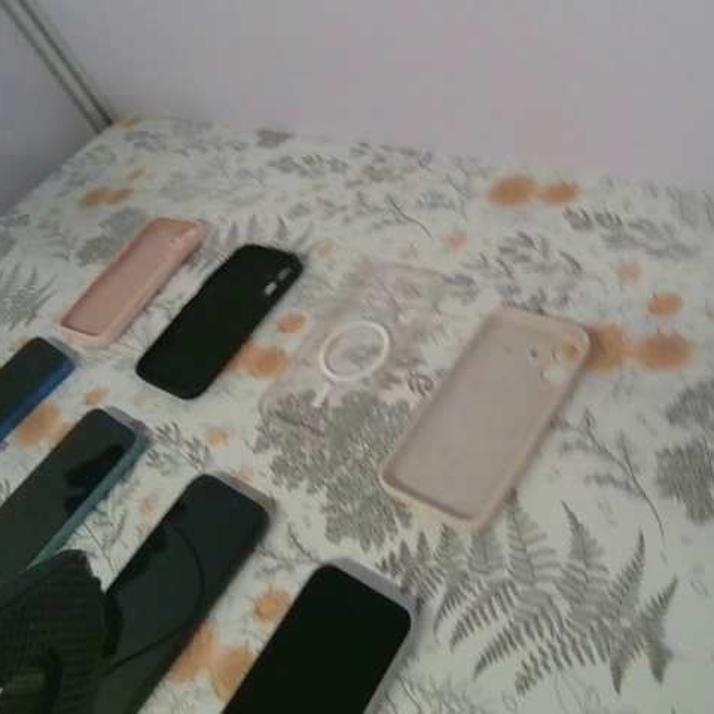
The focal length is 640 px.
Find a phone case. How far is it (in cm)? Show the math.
Position in the image: (457, 460)
Edges: (424, 508), (553, 318)
Apparent size = sqrt((553 - 424)^2 + (508 - 318)^2) = 230 px
Actual size: about 15.2 cm
Depth = focal length * actual size / apparent size = 640 * 15.2 / 230 = 42.3 cm
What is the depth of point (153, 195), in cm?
69.4
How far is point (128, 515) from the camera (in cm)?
43.5
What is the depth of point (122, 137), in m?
0.812
